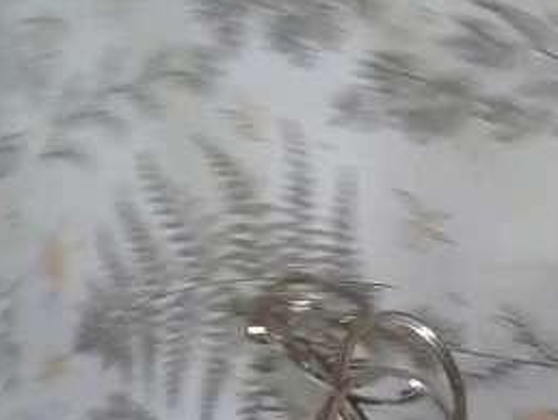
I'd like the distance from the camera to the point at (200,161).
Around 11.5 in.
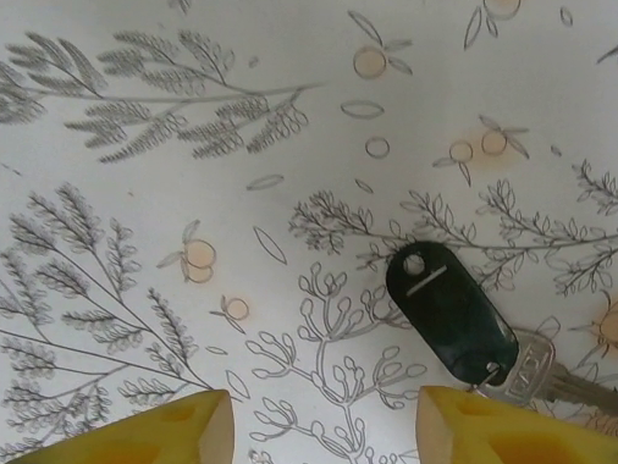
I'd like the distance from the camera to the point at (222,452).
Around 3.4 in.
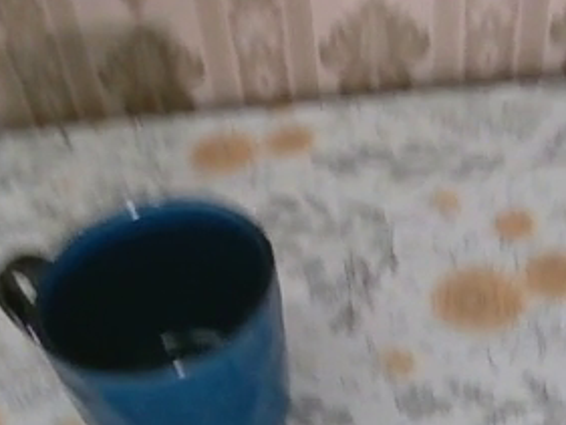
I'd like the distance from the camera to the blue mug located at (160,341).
Around 13.2 in.
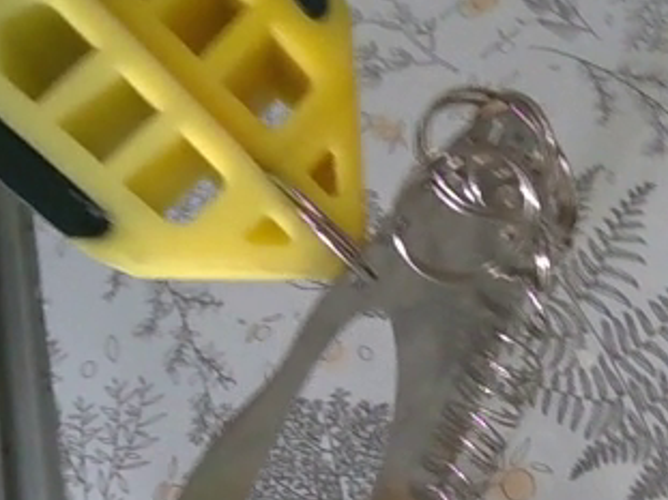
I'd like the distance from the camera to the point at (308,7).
Around 4.6 in.
